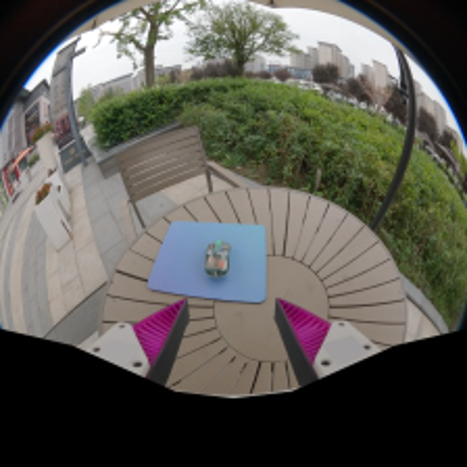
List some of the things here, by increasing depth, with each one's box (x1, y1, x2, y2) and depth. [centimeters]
small glass jar: [204, 240, 231, 277], 38.7 cm
blue mat: [148, 221, 267, 302], 40.3 cm
brown wooden chair: [117, 127, 246, 229], 85.5 cm

